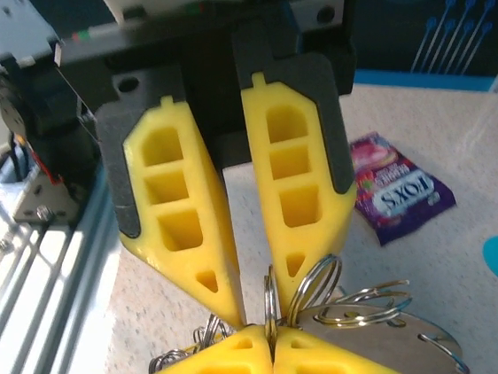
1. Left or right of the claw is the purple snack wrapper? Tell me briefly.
My answer: right.
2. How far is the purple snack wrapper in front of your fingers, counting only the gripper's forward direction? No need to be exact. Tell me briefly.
Still 0.32 m.
